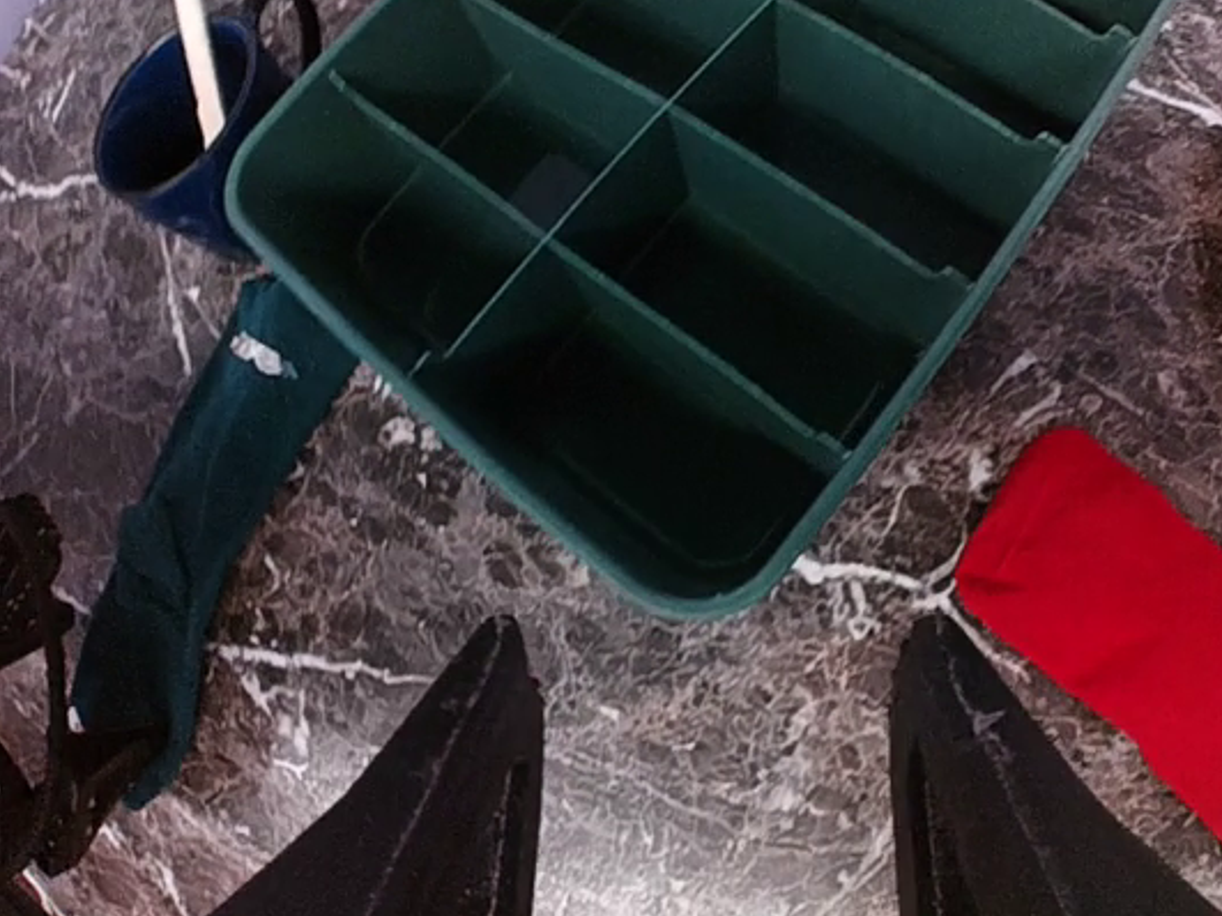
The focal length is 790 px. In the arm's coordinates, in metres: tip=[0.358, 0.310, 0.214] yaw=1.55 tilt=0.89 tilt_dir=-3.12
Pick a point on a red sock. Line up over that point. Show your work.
Red sock: pixel (1085, 569)
Where the gripper would land: (759, 617)
Gap right in the picture ≈ 0.117 m
Gap up in the picture ≈ 0.011 m
Picture right, in the arm's axes = (cos(yaw), sin(yaw)) = (cos(1.55), sin(1.55)) = (0.021, 1.000)
Picture up, in the arm's axes = (-sin(yaw), cos(yaw)) = (-1.000, 0.021)
Move = gap right × picture right + gap up × picture up = 0.117 × (0.021, 1.000) + 0.011 × (-1.000, 0.021) = (-0.009, 0.117) m
Goal = tip + move = (0.358, 0.310) + (-0.009, 0.117) = (0.349, 0.427) m
Length of the move = √((-0.009)² + 0.117²) = 0.117 m
Lined up before the move (within 0.02 m)? 0.117 ≥ 0.02, so no
